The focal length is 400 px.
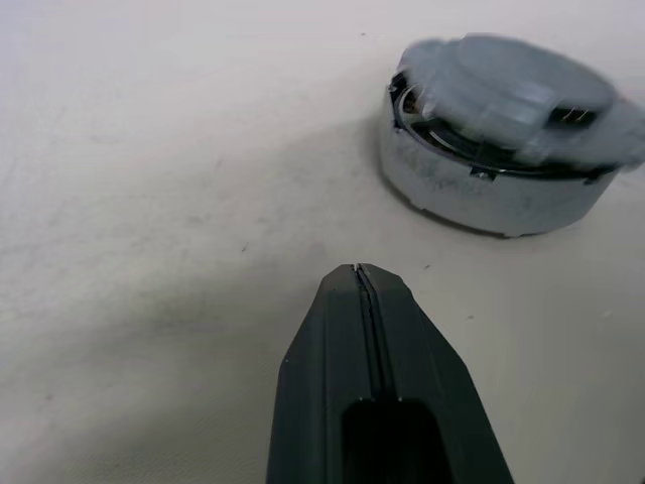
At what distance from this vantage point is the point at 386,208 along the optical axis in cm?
14.1

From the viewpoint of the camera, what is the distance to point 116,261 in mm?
122

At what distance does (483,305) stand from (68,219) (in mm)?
137

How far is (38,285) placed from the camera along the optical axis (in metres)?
0.114

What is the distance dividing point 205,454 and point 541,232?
121 millimetres

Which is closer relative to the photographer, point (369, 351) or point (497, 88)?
point (369, 351)

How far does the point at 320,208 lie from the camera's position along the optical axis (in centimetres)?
14.0

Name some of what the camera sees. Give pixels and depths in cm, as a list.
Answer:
- lid [519, 90]: 11.6 cm

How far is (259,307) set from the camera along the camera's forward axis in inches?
4.39

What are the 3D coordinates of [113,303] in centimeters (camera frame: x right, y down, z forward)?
(-5.9, 1.7, 11.2)

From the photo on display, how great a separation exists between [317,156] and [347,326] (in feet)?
0.343

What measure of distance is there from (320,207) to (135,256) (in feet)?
0.206

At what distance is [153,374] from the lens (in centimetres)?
9.8

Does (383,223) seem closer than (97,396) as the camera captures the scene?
No

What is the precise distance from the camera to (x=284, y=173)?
152 mm

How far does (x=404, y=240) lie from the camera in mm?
131

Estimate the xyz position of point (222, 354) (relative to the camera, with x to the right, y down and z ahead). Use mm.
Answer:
(-26, 29, 101)

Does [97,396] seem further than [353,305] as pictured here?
Yes
